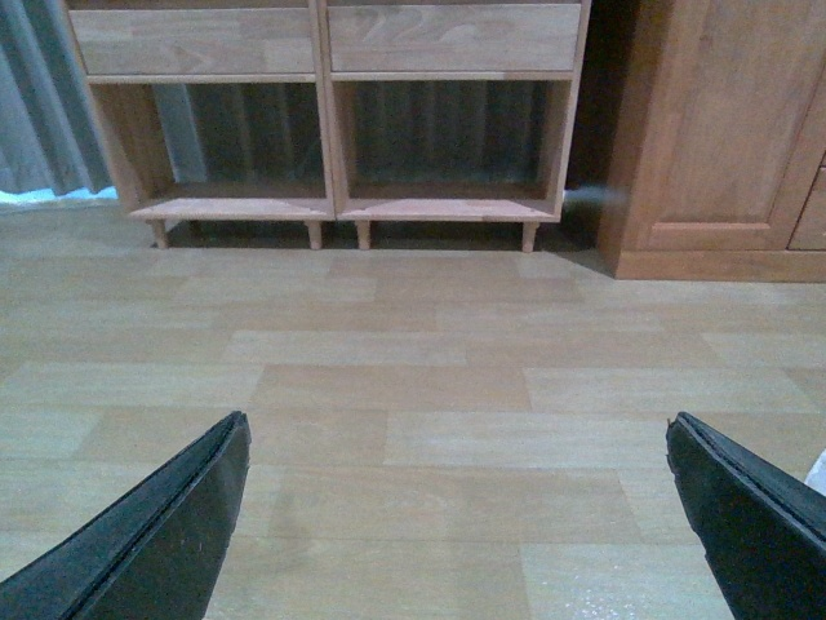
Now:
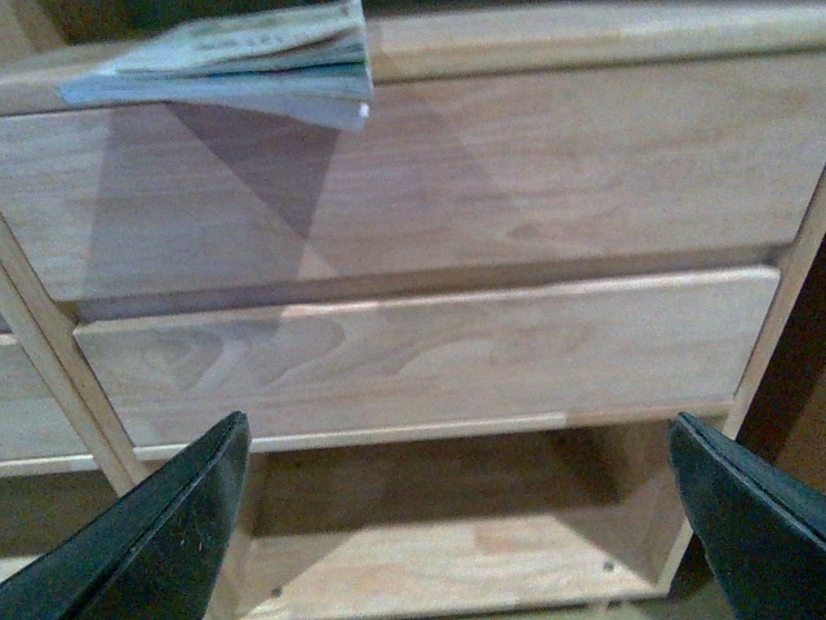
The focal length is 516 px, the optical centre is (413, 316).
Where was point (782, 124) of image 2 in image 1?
out of view
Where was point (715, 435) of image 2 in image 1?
on the gripper
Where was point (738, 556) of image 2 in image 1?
on the gripper
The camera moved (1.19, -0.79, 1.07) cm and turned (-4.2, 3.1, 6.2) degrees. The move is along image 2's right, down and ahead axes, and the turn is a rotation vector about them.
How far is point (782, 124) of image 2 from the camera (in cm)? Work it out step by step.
Same point in image 1: out of view, so can't triangulate
Depth by eye ≈ 32.4 cm
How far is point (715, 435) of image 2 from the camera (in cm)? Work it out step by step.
Same point in image 1: it moves with the camera, so can't triangulate
Depth by eye ≈ 9.1 cm
